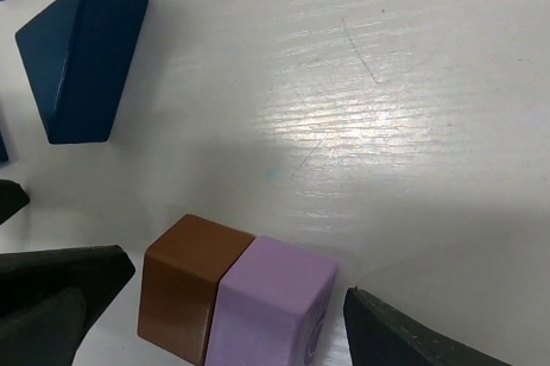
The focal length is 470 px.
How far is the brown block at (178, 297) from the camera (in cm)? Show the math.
True size ≈ 4.7 cm
Edges: (160, 346), (209, 221)
Size in the image = √((209 - 160)² + (346 - 221)²) = 134 px
Distance = focal length × true size / size in the image = 470 × 4.7 / 134 = 16.5 cm
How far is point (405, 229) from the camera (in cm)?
13.6
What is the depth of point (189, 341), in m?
0.156
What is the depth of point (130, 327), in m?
0.206
